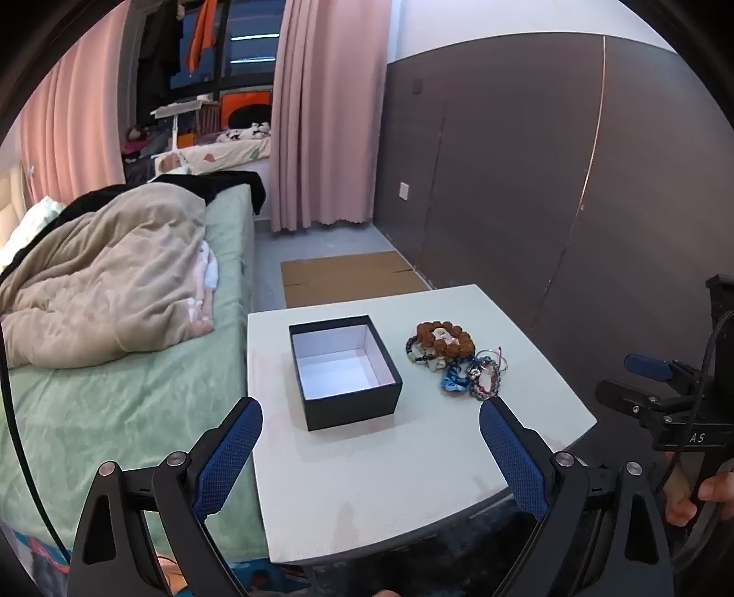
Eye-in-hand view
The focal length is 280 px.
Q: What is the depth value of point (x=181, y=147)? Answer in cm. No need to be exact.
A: 134
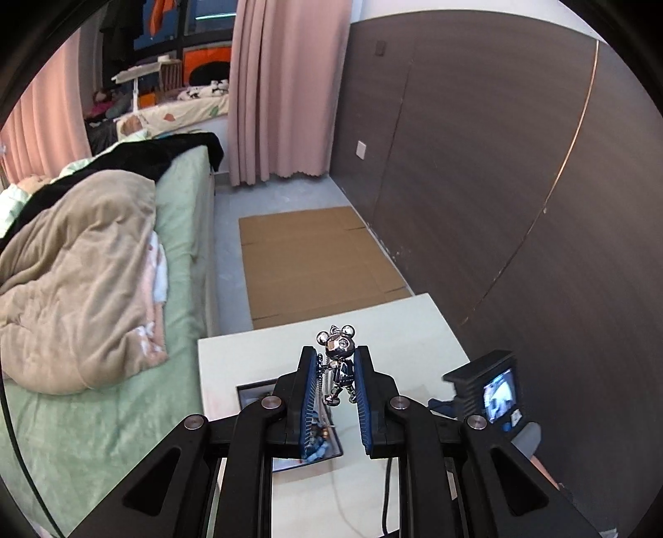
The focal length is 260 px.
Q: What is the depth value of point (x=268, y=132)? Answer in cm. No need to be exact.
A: 131
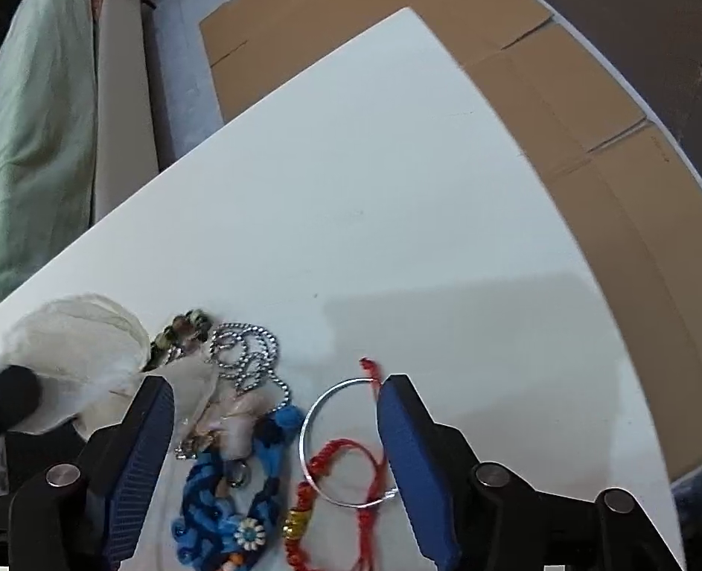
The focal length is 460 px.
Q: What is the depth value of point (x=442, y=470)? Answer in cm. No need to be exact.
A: 8
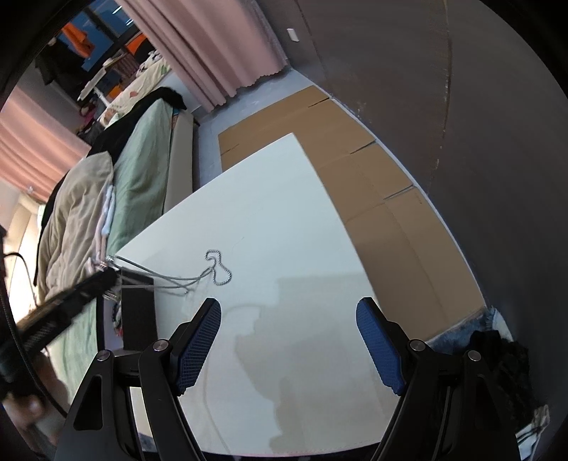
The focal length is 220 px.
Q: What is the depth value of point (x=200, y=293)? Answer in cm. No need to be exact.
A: 24
